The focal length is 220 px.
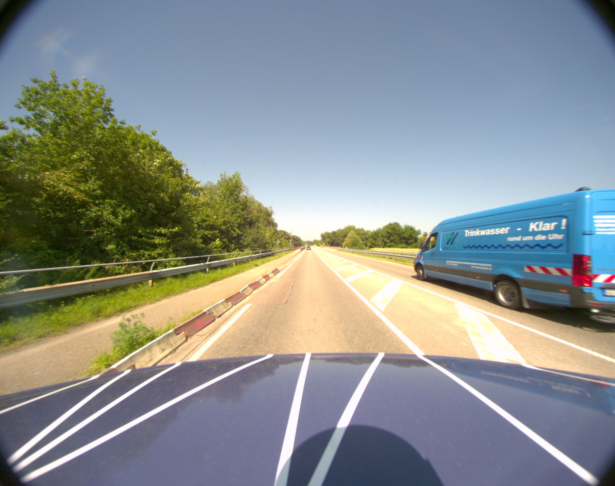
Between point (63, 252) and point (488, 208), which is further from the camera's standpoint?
point (63, 252)

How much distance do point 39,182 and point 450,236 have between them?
41.2ft

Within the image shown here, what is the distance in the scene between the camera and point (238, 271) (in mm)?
13199

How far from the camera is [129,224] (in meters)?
8.79

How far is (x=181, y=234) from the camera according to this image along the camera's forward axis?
457 inches

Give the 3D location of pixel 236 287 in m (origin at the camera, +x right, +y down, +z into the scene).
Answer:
(-2.95, 1.73, 8.80)

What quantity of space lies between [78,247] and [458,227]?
1321 cm

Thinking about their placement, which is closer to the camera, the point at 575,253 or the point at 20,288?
the point at 575,253

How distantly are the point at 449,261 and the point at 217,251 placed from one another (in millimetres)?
13098

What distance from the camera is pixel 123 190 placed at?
28.9 ft

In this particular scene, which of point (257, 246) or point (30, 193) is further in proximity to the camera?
point (257, 246)

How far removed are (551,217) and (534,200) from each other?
57 centimetres

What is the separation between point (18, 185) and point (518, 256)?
12.9m

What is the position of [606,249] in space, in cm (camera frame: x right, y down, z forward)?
(478, 7, 346)

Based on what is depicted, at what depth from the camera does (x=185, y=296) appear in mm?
7413

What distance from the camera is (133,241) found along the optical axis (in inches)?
341

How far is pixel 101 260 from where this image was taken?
8168mm

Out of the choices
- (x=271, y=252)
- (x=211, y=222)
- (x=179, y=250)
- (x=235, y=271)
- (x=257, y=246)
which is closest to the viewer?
(x=179, y=250)

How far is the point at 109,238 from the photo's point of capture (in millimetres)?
8148

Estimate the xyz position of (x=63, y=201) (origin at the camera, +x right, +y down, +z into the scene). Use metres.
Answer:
(-9.69, -1.73, 8.54)

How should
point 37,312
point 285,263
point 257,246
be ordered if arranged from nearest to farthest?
point 37,312 → point 285,263 → point 257,246

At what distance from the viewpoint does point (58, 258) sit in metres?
6.81

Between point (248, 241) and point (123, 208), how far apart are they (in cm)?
1472
